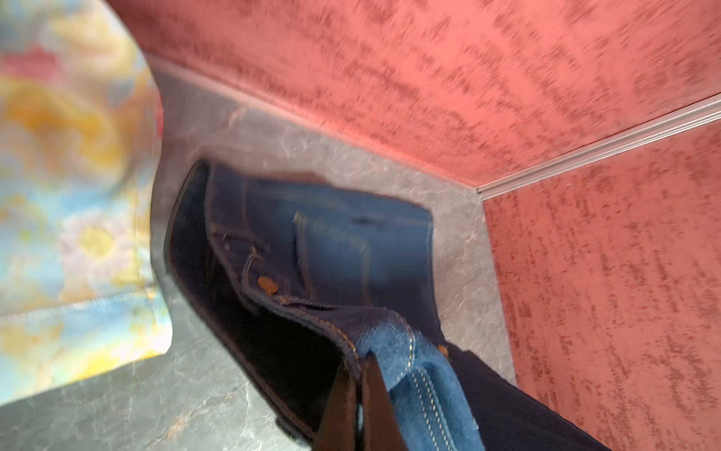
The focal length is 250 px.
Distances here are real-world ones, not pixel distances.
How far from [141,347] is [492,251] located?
824 mm

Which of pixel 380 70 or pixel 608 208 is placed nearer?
pixel 380 70

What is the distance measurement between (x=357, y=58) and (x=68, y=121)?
0.286 metres

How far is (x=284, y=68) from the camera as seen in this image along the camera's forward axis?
1.119ft

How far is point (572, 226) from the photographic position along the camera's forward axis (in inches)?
24.99

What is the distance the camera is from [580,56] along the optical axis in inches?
13.84

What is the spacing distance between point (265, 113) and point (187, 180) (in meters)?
0.148

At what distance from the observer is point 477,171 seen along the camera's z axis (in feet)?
2.254

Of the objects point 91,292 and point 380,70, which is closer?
point 91,292

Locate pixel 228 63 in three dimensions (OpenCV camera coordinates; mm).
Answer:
(-167, -194, 328)

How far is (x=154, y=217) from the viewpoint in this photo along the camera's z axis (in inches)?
10.15

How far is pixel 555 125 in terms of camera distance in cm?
50.7

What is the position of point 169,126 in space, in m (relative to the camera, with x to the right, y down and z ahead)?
(-0.212, -0.102, 0.285)

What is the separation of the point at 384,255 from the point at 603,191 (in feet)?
1.864

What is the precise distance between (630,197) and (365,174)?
0.599 meters

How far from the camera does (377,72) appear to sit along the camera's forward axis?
354 mm

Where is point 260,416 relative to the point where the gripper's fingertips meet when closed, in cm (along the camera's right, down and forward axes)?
(-10.4, 14.5, 18.1)

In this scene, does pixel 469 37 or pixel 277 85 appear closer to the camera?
pixel 469 37

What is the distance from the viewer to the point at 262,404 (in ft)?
0.915

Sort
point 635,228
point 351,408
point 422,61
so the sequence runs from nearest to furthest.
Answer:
point 351,408 → point 422,61 → point 635,228

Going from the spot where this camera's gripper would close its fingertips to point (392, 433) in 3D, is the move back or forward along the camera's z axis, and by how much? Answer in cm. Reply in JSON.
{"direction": "back", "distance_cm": 3.3}

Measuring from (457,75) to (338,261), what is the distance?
0.997 ft

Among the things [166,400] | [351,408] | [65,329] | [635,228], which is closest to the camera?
[351,408]

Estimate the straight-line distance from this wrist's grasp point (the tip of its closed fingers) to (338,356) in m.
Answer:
0.014

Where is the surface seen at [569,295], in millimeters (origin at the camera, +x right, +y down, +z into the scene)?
(525, 165, 626)

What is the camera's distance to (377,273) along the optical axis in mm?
420

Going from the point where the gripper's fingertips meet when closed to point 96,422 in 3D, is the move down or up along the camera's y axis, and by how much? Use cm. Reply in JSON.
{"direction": "down", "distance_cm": 9.8}
